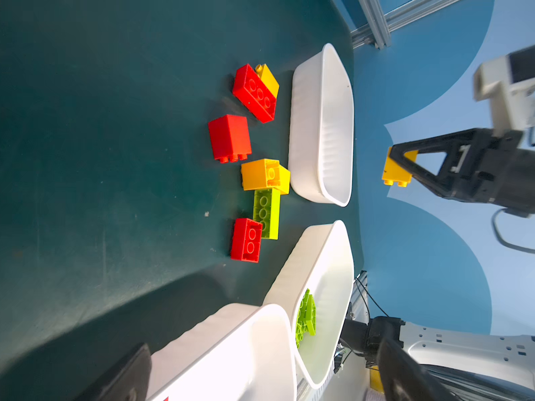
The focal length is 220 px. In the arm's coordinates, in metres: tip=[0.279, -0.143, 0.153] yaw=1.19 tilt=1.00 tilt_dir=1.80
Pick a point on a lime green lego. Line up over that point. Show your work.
Lime green lego: at (267, 196)
Where the gripper would land: (121, 291)
Offset right in the image ≈ 0.164 m
Offset up in the image ≈ 0.086 m
Image right, in the arm's axes = (cos(yaw), sin(yaw)) = (cos(1.19), sin(1.19)) = (0.372, 0.928)
Image up, in the arm's axes = (-sin(yaw), cos(yaw)) = (-0.928, 0.372)
Move = offset right × image right + offset up × image up = 0.164 × (0.372, 0.928) + 0.086 × (-0.928, 0.372) = (-0.019, 0.184) m
New position = tip + move = (0.279, -0.143) + (-0.019, 0.184) = (0.260, 0.041) m
Length of the move = √((-0.019)² + 0.184²) = 0.185 m
Lined up to begin with (within 0.02 m)? 0.185 ≥ 0.02, so no
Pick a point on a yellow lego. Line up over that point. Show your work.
Yellow lego: at (265, 174)
Where the gripper would land: (121, 291)
Offset right in the image ≈ 0.140 m
Offset up in the image ≈ 0.108 m
Image right, in the arm's axes = (cos(yaw), sin(yaw)) = (cos(1.19), sin(1.19)) = (0.372, 0.928)
Image up, in the arm's axes = (-sin(yaw), cos(yaw)) = (-0.928, 0.372)
Move = offset right × image right + offset up × image up = 0.140 × (0.372, 0.928) + 0.108 × (-0.928, 0.372) = (-0.048, 0.170) m
New position = tip + move = (0.279, -0.143) + (-0.048, 0.170) = (0.231, 0.027) m
Length of the move = √((-0.048)² + 0.170²) = 0.177 m
Lined up to begin with (within 0.02 m)? 0.177 ≥ 0.02, so no
